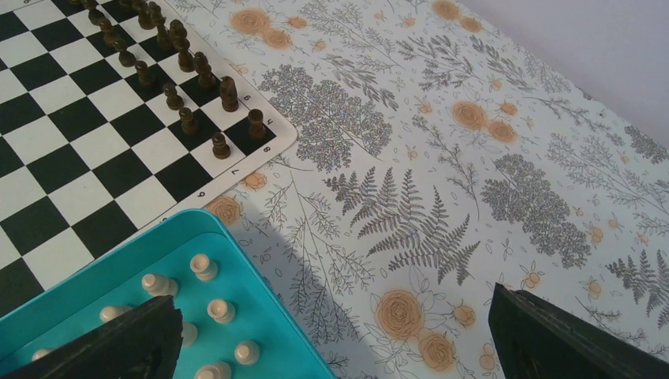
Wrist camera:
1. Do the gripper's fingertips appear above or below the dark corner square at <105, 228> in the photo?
below
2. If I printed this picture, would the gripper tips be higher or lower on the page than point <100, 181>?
lower
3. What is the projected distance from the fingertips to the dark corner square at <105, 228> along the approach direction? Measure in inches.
6.3
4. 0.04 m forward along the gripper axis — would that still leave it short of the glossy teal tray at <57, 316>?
yes
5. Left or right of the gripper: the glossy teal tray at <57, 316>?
left
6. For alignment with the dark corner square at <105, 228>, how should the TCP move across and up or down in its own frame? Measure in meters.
left 0.196 and down 0.073
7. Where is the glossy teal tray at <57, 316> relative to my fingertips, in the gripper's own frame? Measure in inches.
left 7.7, down 4.1 and forward 3.7
